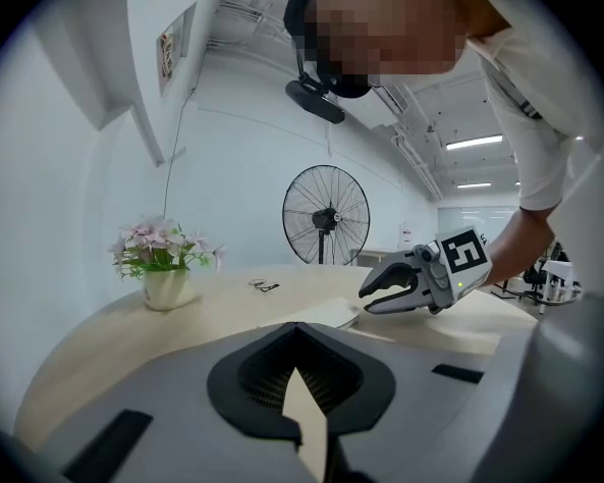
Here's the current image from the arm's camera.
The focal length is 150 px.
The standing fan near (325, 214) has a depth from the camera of 1.14 metres.
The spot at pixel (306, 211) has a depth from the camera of 1.07 metres.
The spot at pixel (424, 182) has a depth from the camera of 3.64 metres.
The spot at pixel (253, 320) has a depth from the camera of 0.24 metres.
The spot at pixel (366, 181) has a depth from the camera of 2.34 metres.
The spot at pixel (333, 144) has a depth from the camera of 1.90 metres.
